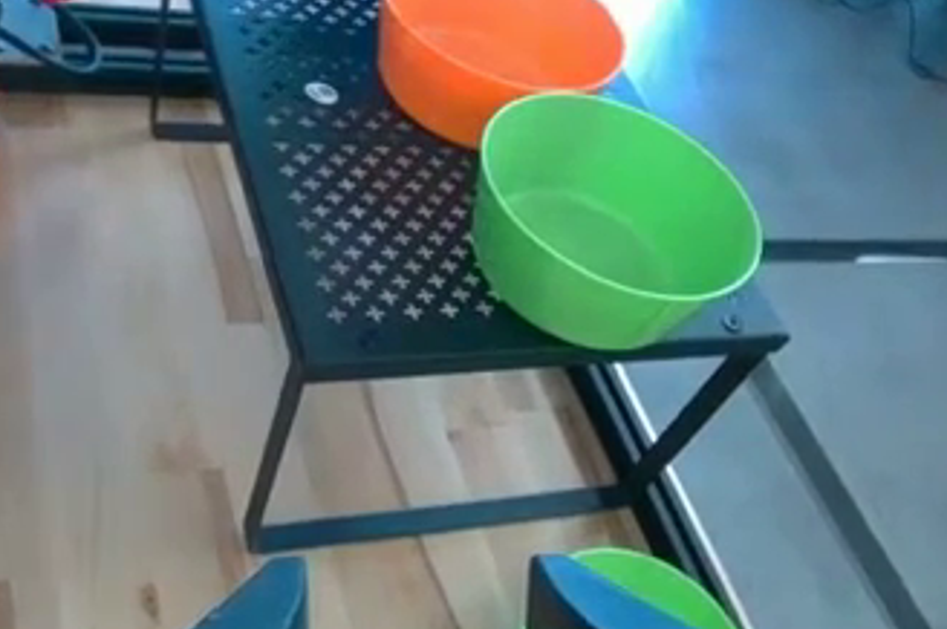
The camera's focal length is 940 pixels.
If you covered the half of the photo that doesn't show the green bowl at [616, 220], which half would stay visible, left or right?
right
A hand reaching in from which edge of the photo is less likely to knock the green bowl at [616, 220], right or left?
left
